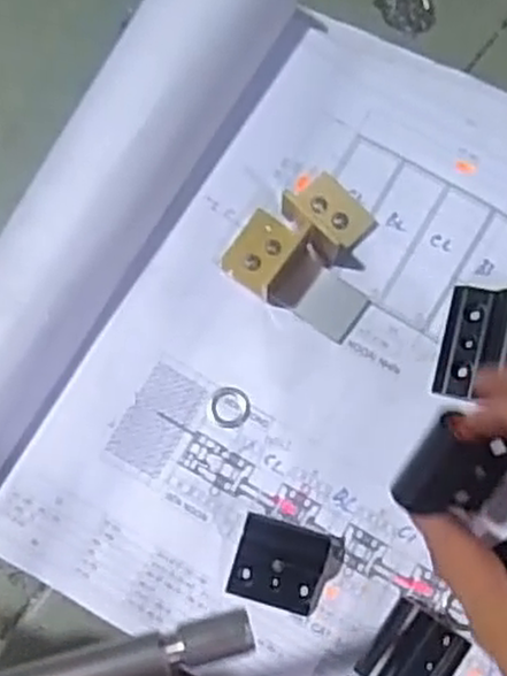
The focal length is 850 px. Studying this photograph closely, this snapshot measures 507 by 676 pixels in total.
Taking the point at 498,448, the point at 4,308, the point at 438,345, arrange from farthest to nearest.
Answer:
the point at 438,345
the point at 4,308
the point at 498,448

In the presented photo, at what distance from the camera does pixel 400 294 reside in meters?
0.411

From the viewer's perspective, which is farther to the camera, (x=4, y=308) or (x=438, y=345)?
(x=438, y=345)

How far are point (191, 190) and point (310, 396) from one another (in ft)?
0.367

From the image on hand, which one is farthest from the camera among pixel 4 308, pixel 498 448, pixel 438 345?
pixel 438 345

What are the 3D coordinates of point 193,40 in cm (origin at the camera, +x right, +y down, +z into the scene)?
(-2.6, -12.8, 38.2)

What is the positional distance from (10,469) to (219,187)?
0.538ft

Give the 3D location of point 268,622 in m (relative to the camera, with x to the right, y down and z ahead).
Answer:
(0.007, 0.131, 0.384)

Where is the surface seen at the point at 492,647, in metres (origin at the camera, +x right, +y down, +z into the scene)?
(0.083, 0.108, 0.290)

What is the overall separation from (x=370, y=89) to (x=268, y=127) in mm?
54

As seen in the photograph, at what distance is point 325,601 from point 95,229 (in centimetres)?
19.9

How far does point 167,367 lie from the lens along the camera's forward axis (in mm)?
404

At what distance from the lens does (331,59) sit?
426mm

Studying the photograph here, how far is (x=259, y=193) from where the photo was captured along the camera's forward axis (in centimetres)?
41.6

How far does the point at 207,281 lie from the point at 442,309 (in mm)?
112

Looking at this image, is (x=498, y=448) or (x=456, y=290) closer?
(x=498, y=448)

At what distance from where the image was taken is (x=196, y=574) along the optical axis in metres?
0.390

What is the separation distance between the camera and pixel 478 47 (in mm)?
435

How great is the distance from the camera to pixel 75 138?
15.04 inches

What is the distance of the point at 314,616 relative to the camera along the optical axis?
1.269ft

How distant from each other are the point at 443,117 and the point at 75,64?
183 millimetres

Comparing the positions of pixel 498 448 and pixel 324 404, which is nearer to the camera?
pixel 498 448

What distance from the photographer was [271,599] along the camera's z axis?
1.258 ft
